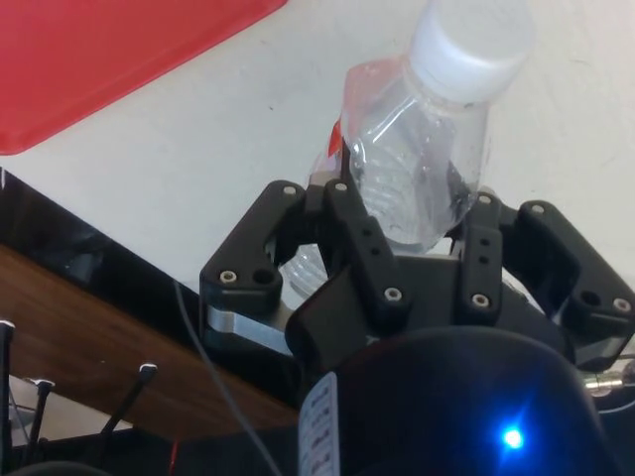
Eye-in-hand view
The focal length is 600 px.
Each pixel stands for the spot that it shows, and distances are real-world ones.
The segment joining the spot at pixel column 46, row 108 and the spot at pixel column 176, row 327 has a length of 55.7 centimeters.
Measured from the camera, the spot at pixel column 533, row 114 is 53.1 centimeters away.
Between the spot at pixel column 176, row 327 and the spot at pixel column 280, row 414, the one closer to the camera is the spot at pixel column 176, row 327.
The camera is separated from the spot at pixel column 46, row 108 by 54.6 centimeters.
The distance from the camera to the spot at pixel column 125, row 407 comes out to 111.8 centimeters.
